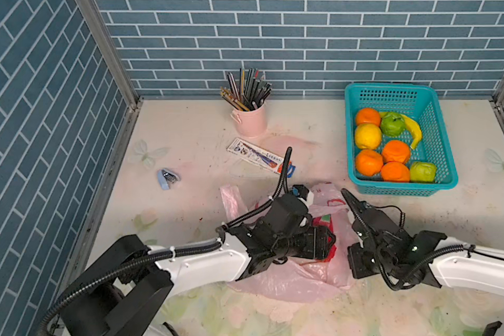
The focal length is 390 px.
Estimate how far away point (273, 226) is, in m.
0.685
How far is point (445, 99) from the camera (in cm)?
128.5
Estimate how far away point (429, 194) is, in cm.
99.1
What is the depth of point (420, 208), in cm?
99.0
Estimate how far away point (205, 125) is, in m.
1.164
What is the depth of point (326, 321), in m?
0.817
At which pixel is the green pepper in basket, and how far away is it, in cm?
(393, 122), 109.7 cm
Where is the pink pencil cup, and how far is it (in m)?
(249, 124), 1.081 m
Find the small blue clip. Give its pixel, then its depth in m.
(165, 176), 1.025 m
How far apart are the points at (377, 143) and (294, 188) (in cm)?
35.1
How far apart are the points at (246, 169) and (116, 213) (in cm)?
34.5
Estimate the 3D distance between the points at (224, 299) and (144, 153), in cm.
48.5
